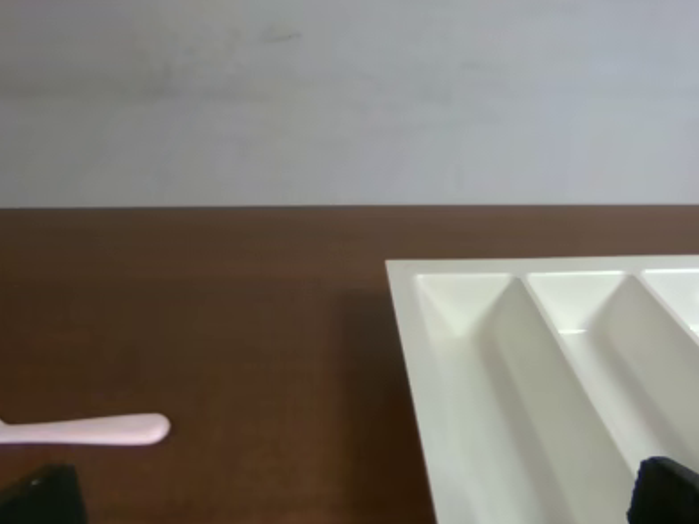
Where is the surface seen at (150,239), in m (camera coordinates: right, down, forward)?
(-0.185, -0.020, 0.544)

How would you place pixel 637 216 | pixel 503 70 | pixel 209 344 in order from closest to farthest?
1. pixel 209 344
2. pixel 503 70
3. pixel 637 216

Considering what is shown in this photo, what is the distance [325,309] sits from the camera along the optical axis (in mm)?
447

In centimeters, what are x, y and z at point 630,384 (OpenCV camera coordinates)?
(18.4, 8.0, 37.0)

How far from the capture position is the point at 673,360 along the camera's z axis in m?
0.344

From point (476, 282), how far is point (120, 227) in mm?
355

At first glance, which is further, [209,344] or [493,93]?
[493,93]

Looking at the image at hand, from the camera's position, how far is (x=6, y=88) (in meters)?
0.550

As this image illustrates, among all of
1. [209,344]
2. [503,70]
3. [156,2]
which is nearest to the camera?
[209,344]

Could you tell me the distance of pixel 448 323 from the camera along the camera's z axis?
1.350 feet

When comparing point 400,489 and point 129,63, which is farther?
point 129,63

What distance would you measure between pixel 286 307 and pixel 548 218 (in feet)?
0.997

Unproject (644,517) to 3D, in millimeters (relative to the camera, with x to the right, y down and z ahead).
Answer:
(47, 41, 89)

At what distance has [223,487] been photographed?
30.0 centimetres

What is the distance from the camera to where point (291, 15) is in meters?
0.532

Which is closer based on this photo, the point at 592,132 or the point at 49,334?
the point at 49,334

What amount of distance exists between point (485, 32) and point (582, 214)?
0.210 m

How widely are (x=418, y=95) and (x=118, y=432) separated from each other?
0.404 metres

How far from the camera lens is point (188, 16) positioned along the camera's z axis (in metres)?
0.530

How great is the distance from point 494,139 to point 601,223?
5.44 inches

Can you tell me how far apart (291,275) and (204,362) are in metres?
0.126

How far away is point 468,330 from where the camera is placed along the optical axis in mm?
413

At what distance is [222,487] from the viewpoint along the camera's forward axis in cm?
30.0
